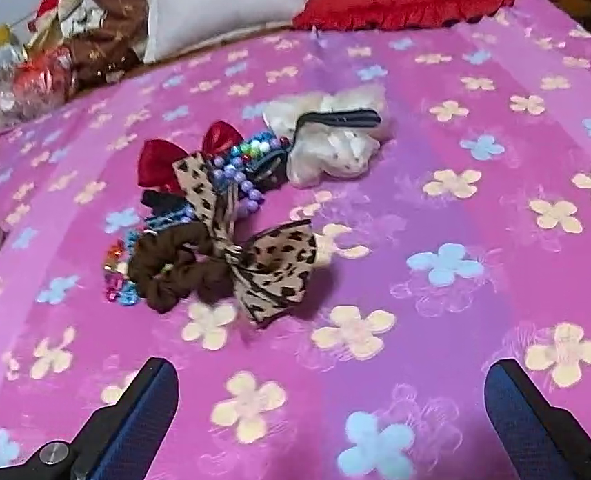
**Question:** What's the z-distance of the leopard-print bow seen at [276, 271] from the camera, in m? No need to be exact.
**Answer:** 0.25

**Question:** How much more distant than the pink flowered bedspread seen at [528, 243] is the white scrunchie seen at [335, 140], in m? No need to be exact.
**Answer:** 0.09

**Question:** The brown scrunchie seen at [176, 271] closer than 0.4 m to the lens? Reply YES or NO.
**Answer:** YES

